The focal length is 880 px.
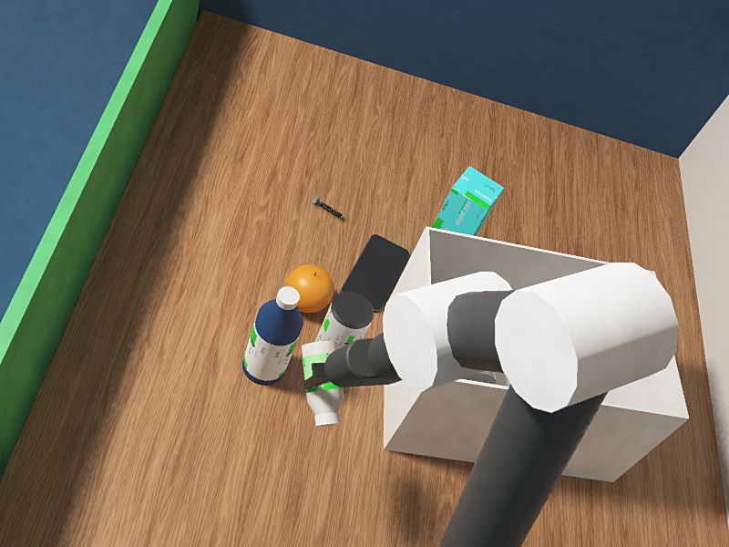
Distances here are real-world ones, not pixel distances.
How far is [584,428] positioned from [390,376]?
0.853 feet

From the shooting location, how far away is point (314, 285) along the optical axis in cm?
138.1

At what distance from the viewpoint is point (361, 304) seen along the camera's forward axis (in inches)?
51.81

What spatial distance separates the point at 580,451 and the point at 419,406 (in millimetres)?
279

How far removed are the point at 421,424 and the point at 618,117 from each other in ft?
3.13

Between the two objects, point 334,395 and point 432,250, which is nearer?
point 334,395

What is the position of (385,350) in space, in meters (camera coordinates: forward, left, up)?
(0.869, -0.020, -0.076)

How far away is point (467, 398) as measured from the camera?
119.6 centimetres

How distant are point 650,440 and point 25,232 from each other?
1.51 metres

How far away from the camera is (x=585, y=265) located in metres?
1.37

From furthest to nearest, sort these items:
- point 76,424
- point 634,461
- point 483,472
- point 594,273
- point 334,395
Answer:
point 634,461 > point 76,424 > point 334,395 > point 483,472 > point 594,273

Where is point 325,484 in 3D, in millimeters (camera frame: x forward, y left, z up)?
(1262, 56, -303)

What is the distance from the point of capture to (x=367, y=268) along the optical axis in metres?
1.51

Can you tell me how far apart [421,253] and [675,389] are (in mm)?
415

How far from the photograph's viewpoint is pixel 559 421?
0.66 meters

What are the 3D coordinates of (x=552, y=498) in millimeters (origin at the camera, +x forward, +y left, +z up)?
(1350, -289, -345)

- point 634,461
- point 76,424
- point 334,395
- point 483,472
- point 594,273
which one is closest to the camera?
point 594,273

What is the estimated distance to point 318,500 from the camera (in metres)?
1.25

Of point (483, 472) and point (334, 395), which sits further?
point (334, 395)

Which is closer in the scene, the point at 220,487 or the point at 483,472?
the point at 483,472

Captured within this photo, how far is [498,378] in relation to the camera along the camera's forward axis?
1.45m

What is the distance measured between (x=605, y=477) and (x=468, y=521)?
67.7 centimetres

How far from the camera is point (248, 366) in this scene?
1313 mm
